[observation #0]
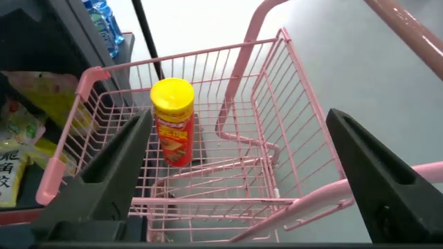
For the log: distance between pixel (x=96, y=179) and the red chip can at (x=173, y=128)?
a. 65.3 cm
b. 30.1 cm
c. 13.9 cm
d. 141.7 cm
b. 30.1 cm
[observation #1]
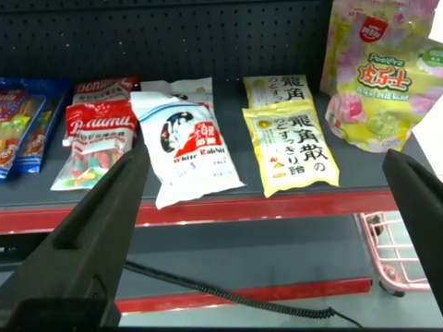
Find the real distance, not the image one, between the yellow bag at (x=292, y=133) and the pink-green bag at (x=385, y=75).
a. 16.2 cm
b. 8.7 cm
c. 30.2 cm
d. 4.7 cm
a. 16.2 cm
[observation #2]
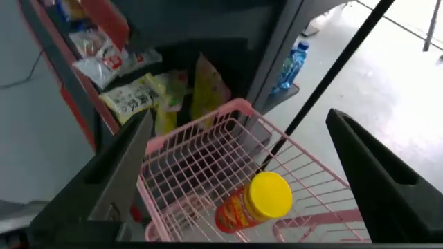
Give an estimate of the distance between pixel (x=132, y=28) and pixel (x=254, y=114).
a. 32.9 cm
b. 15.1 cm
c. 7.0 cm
a. 32.9 cm
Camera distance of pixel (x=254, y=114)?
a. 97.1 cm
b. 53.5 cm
b. 53.5 cm
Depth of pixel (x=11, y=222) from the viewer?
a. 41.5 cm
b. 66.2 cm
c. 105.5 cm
b. 66.2 cm
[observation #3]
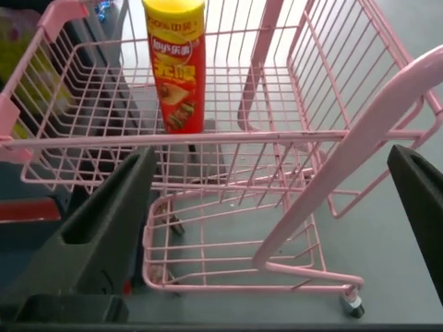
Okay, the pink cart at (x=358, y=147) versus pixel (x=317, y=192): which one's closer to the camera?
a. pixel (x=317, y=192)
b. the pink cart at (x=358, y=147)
b. the pink cart at (x=358, y=147)
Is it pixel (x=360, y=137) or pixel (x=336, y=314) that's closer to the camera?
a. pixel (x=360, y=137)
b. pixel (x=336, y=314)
a. pixel (x=360, y=137)
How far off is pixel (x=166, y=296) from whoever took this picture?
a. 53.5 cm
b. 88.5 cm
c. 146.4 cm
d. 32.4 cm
b. 88.5 cm
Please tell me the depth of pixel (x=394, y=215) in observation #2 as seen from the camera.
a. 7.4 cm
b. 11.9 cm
a. 7.4 cm
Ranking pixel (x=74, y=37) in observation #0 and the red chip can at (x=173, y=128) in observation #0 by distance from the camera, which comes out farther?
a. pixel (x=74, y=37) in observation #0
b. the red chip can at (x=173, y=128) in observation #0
a. pixel (x=74, y=37) in observation #0
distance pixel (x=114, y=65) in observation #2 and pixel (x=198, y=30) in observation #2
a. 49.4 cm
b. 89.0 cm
a. 49.4 cm
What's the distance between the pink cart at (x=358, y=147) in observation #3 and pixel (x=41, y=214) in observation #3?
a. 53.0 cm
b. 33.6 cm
a. 53.0 cm
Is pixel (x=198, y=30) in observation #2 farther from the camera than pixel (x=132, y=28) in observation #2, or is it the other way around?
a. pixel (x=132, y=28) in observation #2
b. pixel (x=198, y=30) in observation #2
b. pixel (x=198, y=30) in observation #2
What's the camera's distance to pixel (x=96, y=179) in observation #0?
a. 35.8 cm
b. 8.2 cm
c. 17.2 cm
b. 8.2 cm
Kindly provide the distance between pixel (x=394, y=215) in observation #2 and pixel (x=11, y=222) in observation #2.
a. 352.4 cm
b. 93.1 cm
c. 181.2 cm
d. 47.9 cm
b. 93.1 cm
